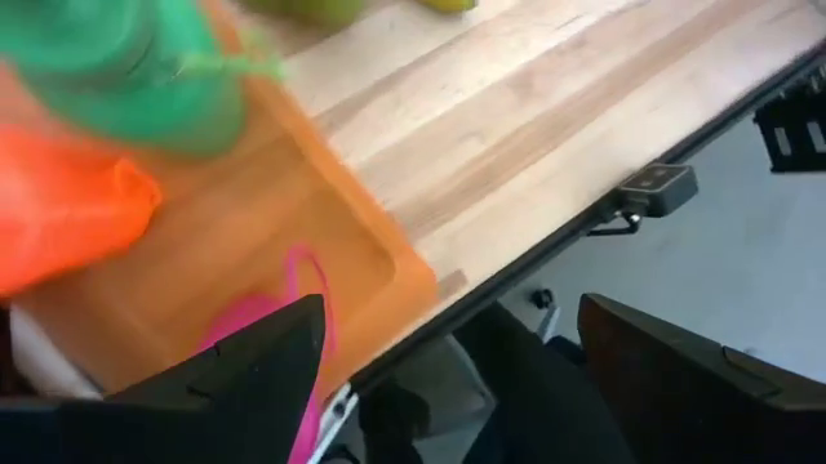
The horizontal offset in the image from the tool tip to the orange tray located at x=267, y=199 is 12.1 centimeters to the left.
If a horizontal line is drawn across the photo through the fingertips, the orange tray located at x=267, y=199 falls above it.
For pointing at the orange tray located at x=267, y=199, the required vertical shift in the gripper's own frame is down.
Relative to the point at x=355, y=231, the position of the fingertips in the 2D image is lower.
